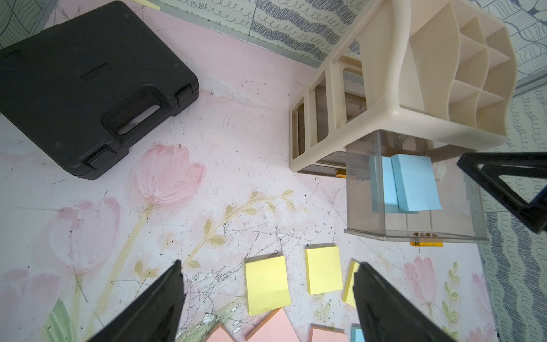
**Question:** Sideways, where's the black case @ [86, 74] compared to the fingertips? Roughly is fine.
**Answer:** 27 cm left

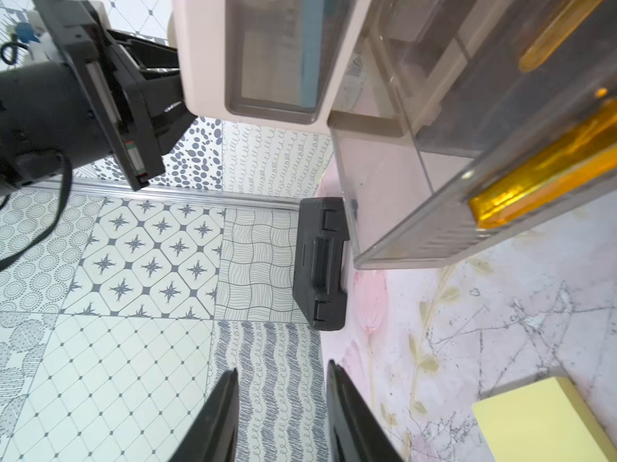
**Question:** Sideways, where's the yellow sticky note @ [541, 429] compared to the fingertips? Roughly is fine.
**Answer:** 17 cm right

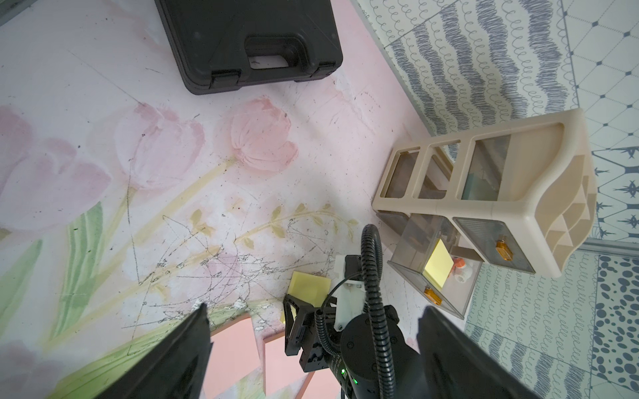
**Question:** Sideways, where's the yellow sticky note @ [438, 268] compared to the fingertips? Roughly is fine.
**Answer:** 23 cm right

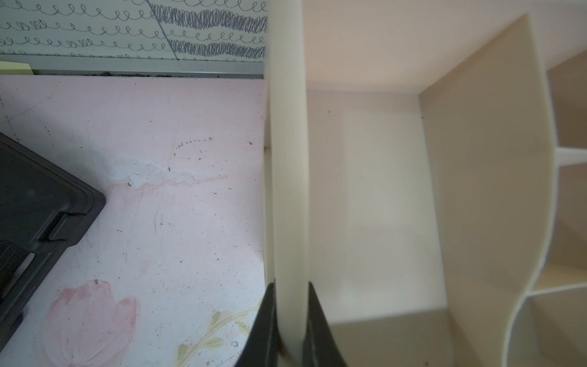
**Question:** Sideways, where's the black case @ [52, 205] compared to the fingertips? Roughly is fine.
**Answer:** 26 cm left

